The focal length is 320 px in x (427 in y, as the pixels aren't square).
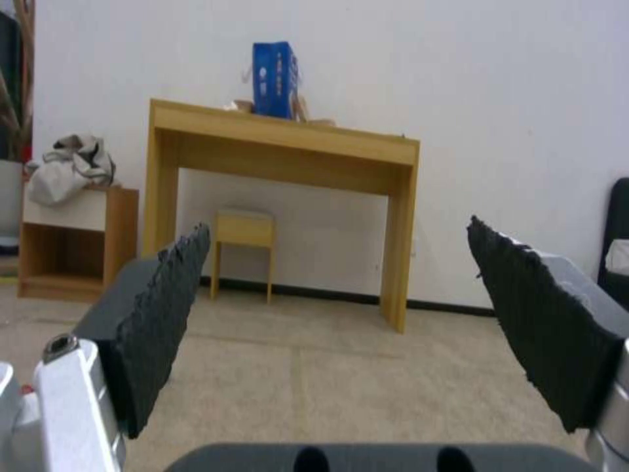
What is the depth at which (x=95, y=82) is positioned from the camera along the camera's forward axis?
78.87 inches

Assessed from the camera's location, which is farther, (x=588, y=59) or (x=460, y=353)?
(x=588, y=59)

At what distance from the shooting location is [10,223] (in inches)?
84.99

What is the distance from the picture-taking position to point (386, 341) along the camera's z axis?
1589mm

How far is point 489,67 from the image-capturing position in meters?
2.149

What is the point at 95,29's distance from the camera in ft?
6.528

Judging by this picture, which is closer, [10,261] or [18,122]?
[10,261]

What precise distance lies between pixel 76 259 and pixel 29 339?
29.01 inches

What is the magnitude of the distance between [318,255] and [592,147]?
199.1 cm

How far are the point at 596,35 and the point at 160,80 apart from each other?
2.910 metres

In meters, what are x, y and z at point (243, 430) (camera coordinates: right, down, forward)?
(-0.198, 0.400, 0.877)

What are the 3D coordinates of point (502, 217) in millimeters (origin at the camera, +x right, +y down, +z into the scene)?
(1305, -98, 2210)

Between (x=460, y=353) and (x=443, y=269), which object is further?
(x=443, y=269)

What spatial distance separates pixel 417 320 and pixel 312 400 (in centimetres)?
110.9

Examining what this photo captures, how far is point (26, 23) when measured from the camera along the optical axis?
2.134 meters

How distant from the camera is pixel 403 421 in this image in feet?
3.295

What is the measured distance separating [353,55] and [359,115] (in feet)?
0.973

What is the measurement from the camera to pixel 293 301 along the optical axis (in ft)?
6.669

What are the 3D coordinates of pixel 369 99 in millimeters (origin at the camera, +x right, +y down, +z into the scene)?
(363, -686, 2119)

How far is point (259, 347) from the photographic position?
1367 millimetres

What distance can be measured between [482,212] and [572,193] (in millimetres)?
675
